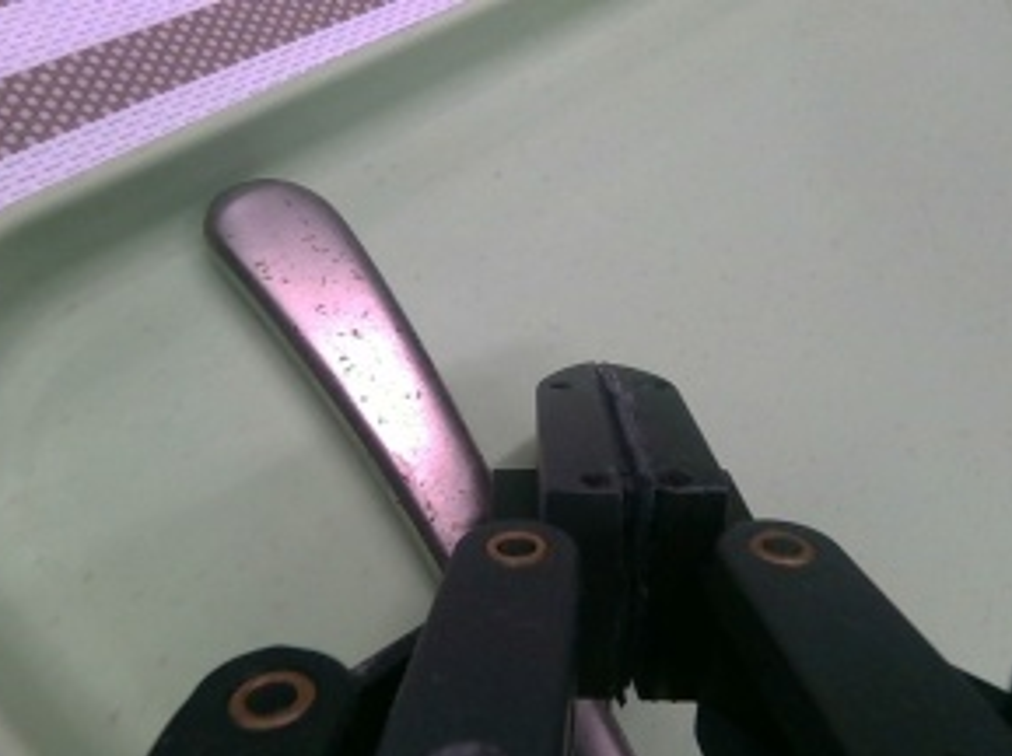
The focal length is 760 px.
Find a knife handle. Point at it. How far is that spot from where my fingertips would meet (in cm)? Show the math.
Where the fingertips would meet: pixel (589, 434), depth ≈ 11.2 cm
Knife handle: pixel (341, 334), depth ≈ 10.3 cm
Ahead = object depth − fingertip depth = 10.3 − 11.2 = -0.9 cm
Right of the fingertips ≈ -3.4 cm
Down from the fingertips ≈ -1.4 cm
Total distance = √(ahead² + right² + down²) = √((-0.9)² + (-3.4)² + (-1.4)²) = 3.8 cm
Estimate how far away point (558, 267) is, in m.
0.124
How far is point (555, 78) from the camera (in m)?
0.137
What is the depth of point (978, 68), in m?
0.185
